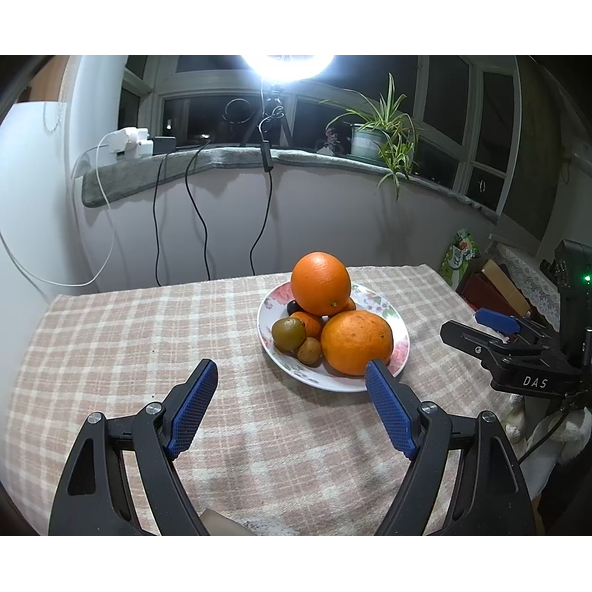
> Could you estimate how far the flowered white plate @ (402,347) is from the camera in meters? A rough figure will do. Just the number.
0.23
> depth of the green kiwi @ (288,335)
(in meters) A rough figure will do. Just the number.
0.21
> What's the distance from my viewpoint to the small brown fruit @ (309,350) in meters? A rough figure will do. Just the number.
0.22
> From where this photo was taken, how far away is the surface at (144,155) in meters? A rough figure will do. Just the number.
0.32
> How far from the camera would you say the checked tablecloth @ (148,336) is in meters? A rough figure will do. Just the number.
0.24
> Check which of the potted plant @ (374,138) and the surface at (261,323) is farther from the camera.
potted plant @ (374,138)
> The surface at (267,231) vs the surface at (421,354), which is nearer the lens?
surface at (421,354)
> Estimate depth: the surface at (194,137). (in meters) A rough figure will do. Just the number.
0.88
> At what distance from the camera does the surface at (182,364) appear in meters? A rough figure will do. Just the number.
0.22
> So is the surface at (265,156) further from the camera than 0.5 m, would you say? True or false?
false
